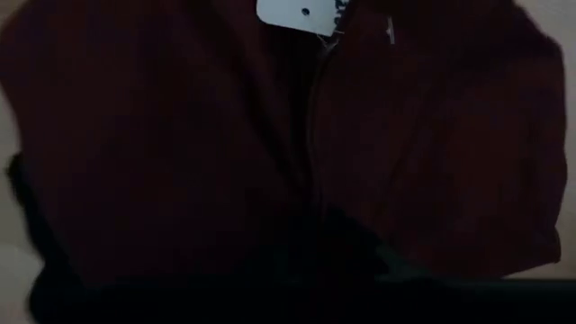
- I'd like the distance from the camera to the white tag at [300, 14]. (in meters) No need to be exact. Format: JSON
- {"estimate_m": 0.14}
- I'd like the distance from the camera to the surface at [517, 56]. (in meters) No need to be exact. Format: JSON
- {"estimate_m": 0.15}
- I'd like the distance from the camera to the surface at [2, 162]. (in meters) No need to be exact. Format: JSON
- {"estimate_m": 0.13}
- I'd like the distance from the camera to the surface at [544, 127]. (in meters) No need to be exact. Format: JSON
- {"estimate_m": 0.15}
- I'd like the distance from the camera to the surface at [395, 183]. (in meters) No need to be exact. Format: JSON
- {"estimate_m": 0.14}
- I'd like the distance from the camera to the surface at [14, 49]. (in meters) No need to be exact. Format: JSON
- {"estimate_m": 0.12}
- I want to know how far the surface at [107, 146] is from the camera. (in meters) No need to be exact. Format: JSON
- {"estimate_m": 0.13}
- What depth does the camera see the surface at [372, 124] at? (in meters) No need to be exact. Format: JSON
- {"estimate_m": 0.14}
